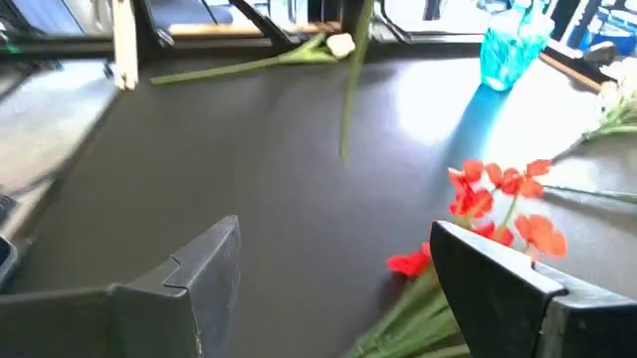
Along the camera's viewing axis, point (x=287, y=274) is 24.2 centimeters out.
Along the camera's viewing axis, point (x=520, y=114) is 44.5 centimeters out.
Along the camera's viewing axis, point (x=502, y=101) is 47.2 centimeters out.
